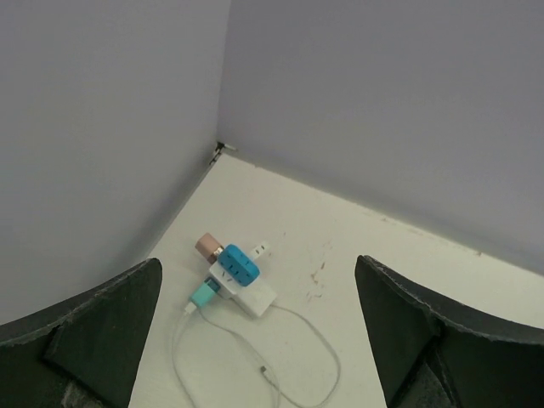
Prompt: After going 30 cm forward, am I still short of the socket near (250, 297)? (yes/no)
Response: No

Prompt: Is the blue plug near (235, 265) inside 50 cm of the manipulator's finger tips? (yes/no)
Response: Yes

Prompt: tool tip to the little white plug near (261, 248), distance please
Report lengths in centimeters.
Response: 41.4

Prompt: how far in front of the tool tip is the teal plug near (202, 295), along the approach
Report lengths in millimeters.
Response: 160

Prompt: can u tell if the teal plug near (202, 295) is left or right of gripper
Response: left

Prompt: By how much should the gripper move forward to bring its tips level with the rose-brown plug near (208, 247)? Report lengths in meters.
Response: 0.230

